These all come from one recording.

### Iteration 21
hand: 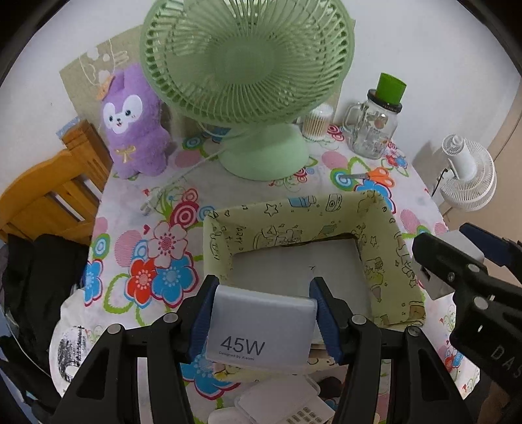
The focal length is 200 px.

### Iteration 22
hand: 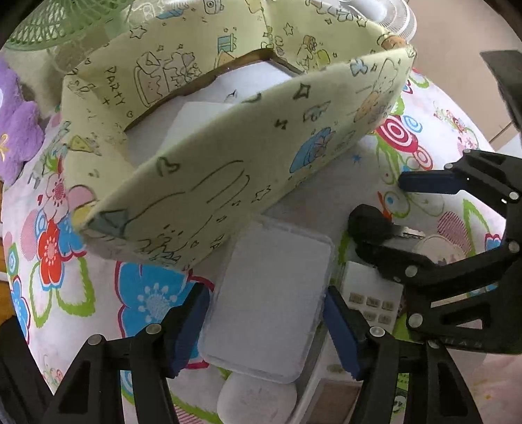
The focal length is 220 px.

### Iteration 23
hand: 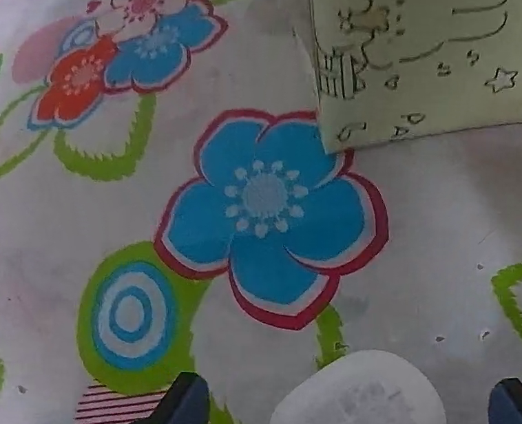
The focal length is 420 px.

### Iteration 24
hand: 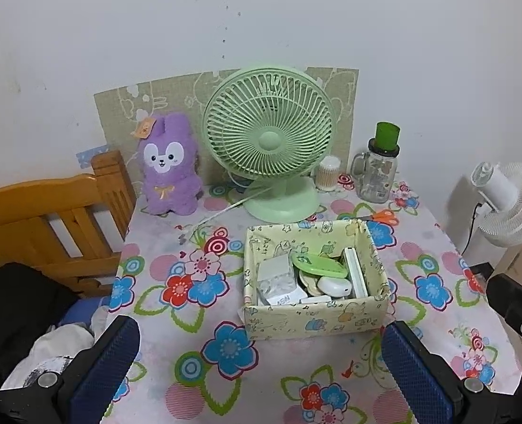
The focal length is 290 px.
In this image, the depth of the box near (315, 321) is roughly 37.0 centimeters.
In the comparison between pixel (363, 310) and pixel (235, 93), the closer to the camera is pixel (363, 310).
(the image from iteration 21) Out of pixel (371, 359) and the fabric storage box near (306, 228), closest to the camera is pixel (371, 359).
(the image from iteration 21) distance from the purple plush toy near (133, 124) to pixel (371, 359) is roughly 39.4 centimeters
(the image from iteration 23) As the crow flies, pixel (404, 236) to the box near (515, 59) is 7.6 centimeters.
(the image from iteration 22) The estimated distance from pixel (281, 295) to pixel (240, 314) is 2.3 centimeters.
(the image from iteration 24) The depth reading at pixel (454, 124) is 71.0 centimeters.
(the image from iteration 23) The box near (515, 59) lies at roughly 11.9 centimeters from the camera.
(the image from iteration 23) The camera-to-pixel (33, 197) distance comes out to 18.9 centimeters.
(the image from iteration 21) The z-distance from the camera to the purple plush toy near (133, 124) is 25.3 centimeters.
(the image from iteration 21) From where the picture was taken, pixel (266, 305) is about 9.4 centimeters away.
